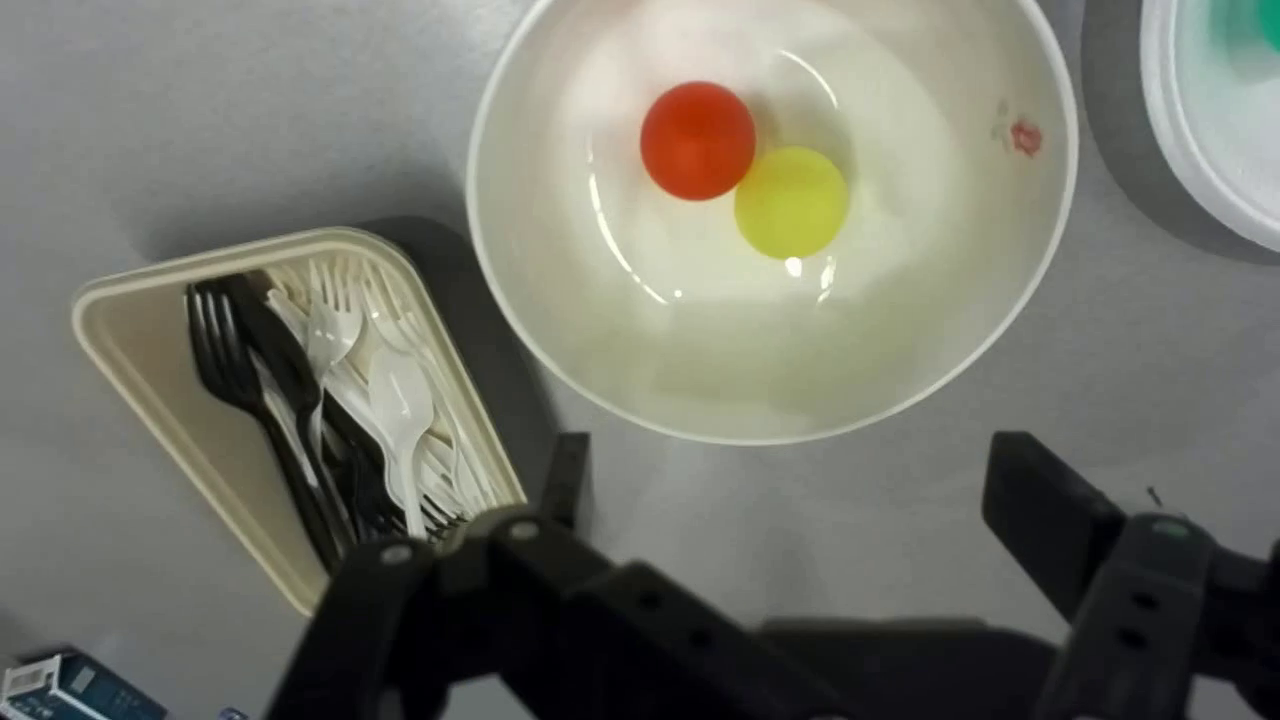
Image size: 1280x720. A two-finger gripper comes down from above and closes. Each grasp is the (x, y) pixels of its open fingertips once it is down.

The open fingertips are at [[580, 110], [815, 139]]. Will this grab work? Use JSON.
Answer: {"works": true}

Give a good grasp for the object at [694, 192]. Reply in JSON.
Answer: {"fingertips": [[615, 135], [781, 121]]}

